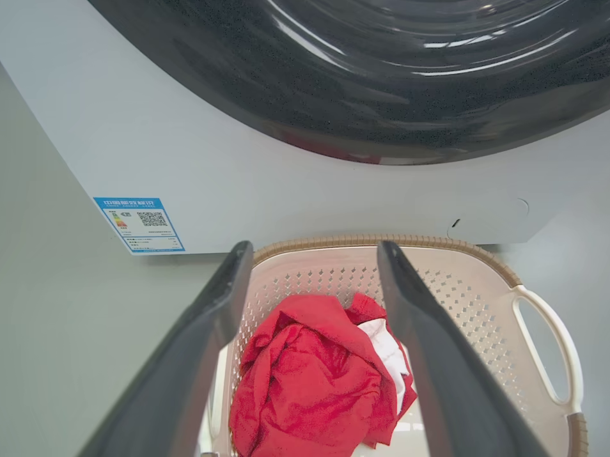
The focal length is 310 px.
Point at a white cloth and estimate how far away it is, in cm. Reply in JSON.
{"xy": [382, 339], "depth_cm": 32.7}
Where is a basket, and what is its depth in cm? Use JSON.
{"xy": [320, 266], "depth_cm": 33.0}
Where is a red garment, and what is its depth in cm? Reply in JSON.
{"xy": [314, 398], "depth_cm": 25.8}
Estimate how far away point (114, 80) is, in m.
0.226
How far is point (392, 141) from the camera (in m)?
0.237
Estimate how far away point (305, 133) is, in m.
0.232
